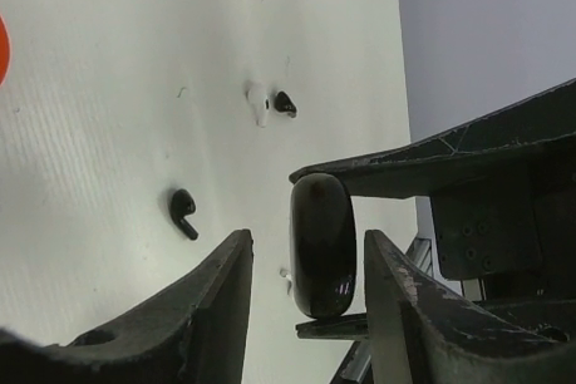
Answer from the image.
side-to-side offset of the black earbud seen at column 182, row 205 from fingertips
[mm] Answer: 71 millimetres left
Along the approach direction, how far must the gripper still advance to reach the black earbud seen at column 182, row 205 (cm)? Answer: ~8.2 centimetres
